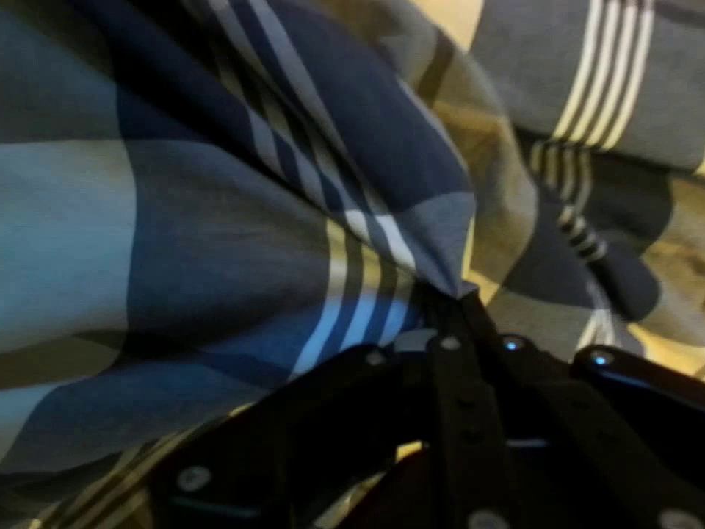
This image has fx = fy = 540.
**how far between point [222, 504] and point [648, 322]
(Unit: millimetres)**
328mm.

**What depth would a depth sensor at the camera report for point [568, 117]? (Unit: millimetres)**
289mm.

**Point [604, 106] is how far from the camera? (Unit: millimetres)**
290mm.

**Is point [478, 468] or is point [625, 175] the farther one from the camera?**
Point [625, 175].

**how far point [604, 106] from point [625, 175]
(Unit: millimetres)**
45mm.

**Report the depth value at point [222, 504]. (Unit: millimetres)**
83mm.

**distance from camera to point [648, 322]? (Unit: millimetres)**
339mm.

**What is the depth value of point [648, 222]? (Unit: millimetres)**
327mm.

